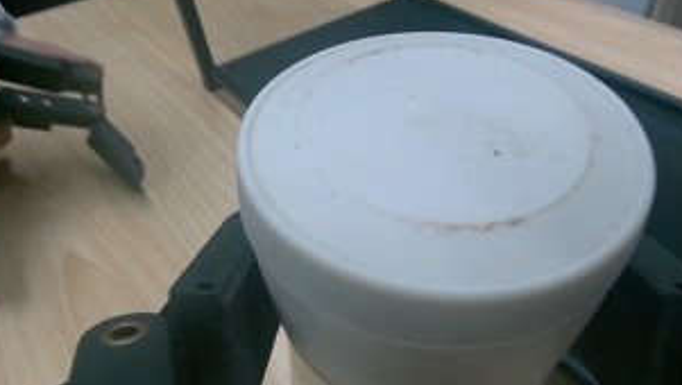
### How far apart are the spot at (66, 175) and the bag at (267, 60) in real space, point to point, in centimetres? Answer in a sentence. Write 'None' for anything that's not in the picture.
None

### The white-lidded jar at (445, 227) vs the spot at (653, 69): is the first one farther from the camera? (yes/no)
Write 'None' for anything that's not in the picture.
no

